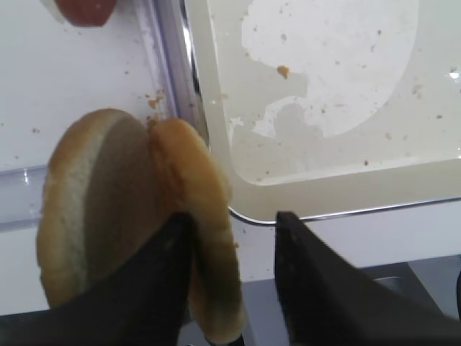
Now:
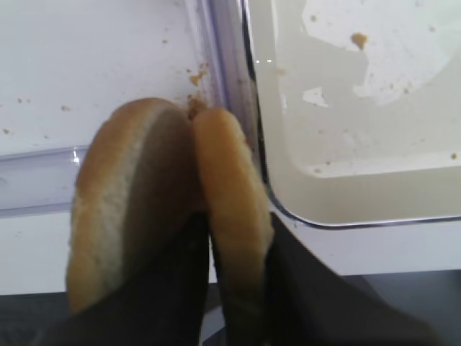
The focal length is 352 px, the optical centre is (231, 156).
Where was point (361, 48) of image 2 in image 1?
[285, 77]
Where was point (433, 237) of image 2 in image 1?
[361, 236]
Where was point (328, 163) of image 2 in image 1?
[267, 173]
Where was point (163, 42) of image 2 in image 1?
[125, 73]
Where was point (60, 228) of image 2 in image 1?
[25, 246]
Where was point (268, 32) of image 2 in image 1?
[212, 64]
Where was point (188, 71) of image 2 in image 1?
[147, 96]
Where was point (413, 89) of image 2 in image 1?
[328, 109]
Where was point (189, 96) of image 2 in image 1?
[148, 118]
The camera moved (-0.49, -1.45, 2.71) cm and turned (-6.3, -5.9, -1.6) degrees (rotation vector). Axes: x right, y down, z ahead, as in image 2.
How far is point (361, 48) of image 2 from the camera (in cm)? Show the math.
In image 1: (285, 77)
Lens distortion: small
With the camera's turn undone = (285, 77) rotated by (6.3, 5.9, 1.6) degrees = (328, 35)
Disparity in x = 328 - 361 = -33 px
Pixels from centre = 328 - 231 = 97 px
Depth = (focal length × move right - pixels from centre × move ahead) / disparity = (352 × (-0.49) - 97 × 2.71) / (-33) = (-172.48 - 262.87) / (-33) = -435.35 / (-33) = 13.2 cm
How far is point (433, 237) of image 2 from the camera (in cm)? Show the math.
In image 1: (361, 236)
Lens distortion: small
With the camera's turn undone = (361, 236) rotated by (6.3, 5.9, 1.6) degrees = (399, 203)
Disparity in x = 399 - 433 = -34 px
Pixels from centre = 399 - 231 = 168 px
Depth = (focal length × move right - pixels from centre × move ahead) / disparity = (352 × (-0.49) - 168 × 2.71) / (-34) = (-172.48 - 455.28) / (-34) = -627.76 / (-34) = 18.5 cm
